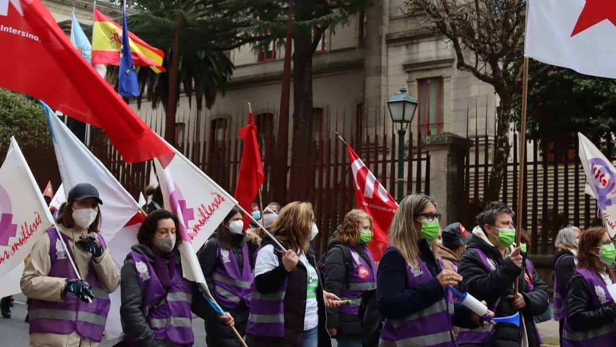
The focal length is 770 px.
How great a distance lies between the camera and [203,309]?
18.2ft

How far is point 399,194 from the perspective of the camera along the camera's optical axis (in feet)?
43.8

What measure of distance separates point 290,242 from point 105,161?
1700 cm

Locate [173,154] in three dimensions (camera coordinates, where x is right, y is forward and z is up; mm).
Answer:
(-959, 5562, 138)

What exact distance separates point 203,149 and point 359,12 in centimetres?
980

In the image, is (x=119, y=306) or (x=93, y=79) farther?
(x=119, y=306)

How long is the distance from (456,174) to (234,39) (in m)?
13.4

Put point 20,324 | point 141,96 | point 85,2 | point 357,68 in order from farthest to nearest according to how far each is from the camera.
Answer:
point 85,2
point 141,96
point 357,68
point 20,324

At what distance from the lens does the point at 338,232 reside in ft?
23.6

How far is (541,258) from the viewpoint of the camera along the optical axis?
14441 mm

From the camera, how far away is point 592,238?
5250 mm

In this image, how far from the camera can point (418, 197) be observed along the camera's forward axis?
4488mm

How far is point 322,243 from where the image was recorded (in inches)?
701

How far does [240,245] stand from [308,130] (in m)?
18.8

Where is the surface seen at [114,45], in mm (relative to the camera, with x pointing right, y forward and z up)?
(-5038, 20376, 3330)

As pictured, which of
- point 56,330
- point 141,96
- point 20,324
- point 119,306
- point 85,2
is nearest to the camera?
point 56,330

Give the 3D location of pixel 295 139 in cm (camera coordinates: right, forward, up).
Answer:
(-29, 1891, 83)

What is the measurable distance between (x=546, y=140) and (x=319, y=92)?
15.4m

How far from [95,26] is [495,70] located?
1038cm

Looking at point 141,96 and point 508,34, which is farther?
point 141,96

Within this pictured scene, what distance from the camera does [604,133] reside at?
17.9m

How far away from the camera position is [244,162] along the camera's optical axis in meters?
10.2

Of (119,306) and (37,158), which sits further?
(37,158)
